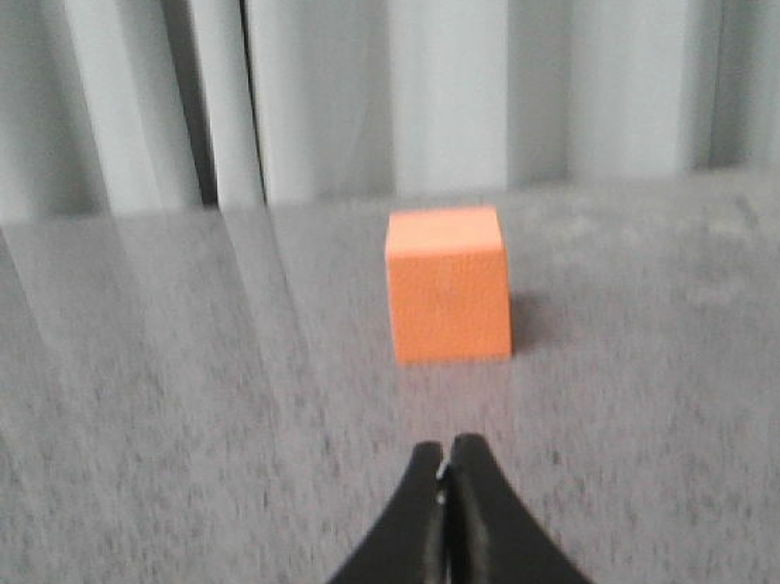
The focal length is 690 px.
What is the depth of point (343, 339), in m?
0.39
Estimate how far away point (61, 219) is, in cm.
65.8
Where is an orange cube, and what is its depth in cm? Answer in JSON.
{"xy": [446, 257], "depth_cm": 33.4}
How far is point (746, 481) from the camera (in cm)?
25.7
